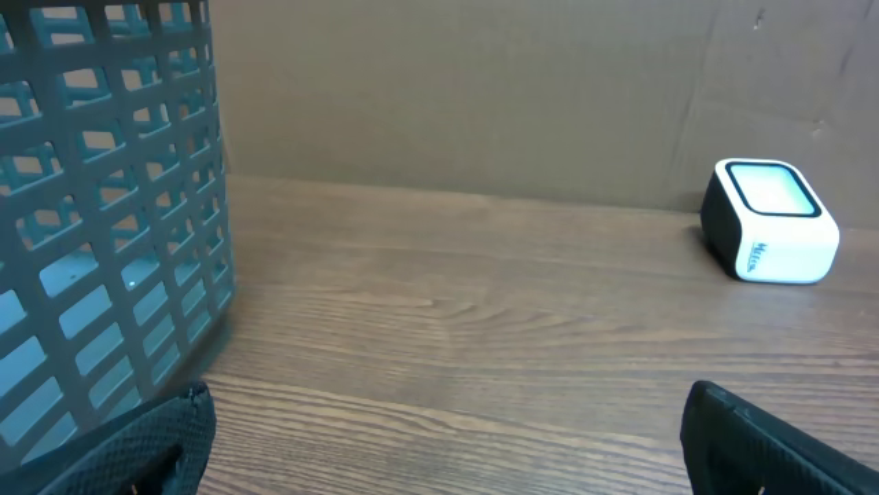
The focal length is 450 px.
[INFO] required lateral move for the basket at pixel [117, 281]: left
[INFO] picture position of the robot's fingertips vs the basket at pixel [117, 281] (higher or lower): lower
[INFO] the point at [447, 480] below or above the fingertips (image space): below
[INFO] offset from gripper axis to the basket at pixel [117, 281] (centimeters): left by 15.6 and down by 3.6
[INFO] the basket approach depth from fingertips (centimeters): 11.4
